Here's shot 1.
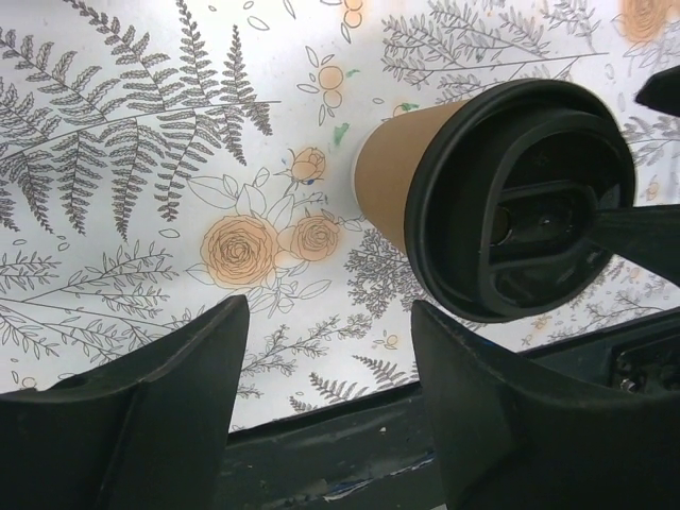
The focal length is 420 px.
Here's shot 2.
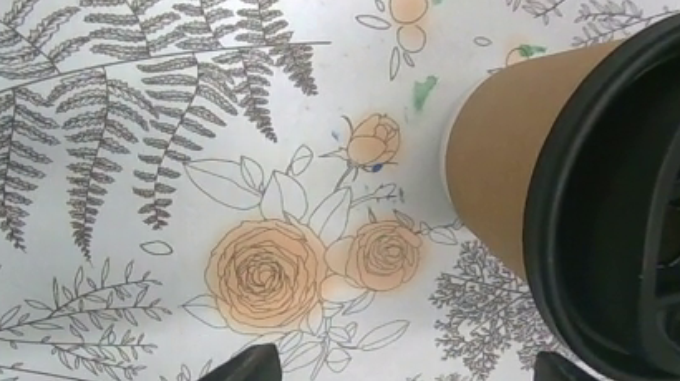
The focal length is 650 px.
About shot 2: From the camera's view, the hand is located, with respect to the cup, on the left.
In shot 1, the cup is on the right.
